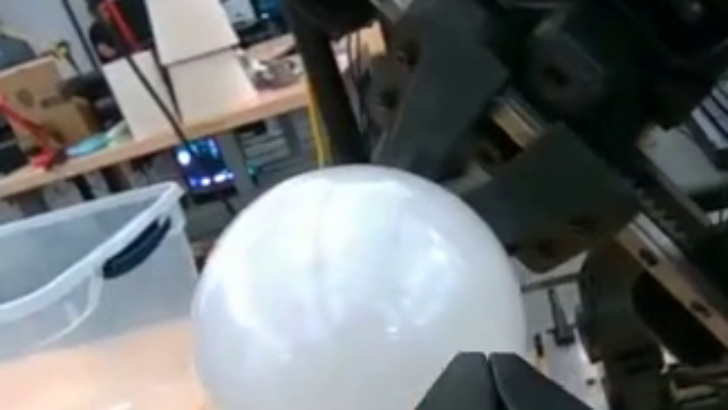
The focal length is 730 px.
Question: Is the point at (276, 75) less than 3 meters away from where the picture was taken?
Answer: yes

Question: i need the depth for the point at (50, 346)
I need it in m. Number only.
Answer: 0.75

Question: Not the pixel distance, the real one: how far is the point at (128, 346) from the point at (381, 303)? I need it in m. Number only.
Answer: 0.79

Question: What depth does the camera see the point at (128, 346) at? I need it in m. Number only.
Answer: 0.83

Question: Guess how far the point at (41, 310) is from the lens. I need it in m. Number only.
Answer: 0.72

Question: How much distance separates the camera from the point at (496, 131)? I need it in m. Number only.
Answer: 0.18

Question: What's the camera depth reading for the point at (381, 303)? I need it in m. Number only.
Answer: 0.11

Question: What depth does the camera see the point at (310, 368) at? I need it in m. Number only.
Answer: 0.10

